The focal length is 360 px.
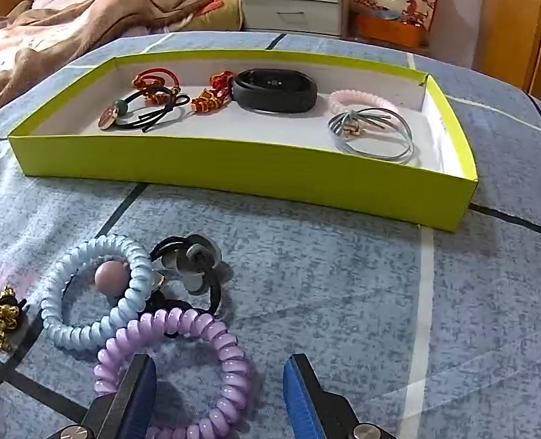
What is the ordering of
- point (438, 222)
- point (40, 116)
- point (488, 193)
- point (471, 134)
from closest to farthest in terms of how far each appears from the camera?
point (438, 222) < point (488, 193) < point (40, 116) < point (471, 134)

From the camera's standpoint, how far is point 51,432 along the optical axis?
93 millimetres

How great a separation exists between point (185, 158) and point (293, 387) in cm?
12.2

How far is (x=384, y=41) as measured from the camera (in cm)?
139.6

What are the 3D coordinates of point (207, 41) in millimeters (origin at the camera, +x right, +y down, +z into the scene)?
(-69, -222, 407)

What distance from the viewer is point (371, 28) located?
1.371 m

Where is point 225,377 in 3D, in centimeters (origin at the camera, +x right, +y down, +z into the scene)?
(-1.4, 5.1, 11.0)

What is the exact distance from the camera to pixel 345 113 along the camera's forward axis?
8.92 inches

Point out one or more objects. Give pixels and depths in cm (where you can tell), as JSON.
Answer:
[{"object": "lime-green tray", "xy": [231, 169], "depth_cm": 17.6}, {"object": "black band", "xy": [274, 91]}, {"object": "purple coil tie", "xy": [195, 380]}, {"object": "light blue coil tie", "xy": [95, 297]}]

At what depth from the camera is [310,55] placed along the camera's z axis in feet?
0.890

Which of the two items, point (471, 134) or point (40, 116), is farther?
point (471, 134)

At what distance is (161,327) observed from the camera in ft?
0.393

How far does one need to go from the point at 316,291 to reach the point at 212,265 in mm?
44

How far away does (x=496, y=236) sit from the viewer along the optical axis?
170mm

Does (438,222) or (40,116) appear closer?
(438,222)

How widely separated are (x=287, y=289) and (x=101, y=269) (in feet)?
0.252

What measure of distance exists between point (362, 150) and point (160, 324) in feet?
0.523

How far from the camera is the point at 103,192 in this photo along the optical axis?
0.194m
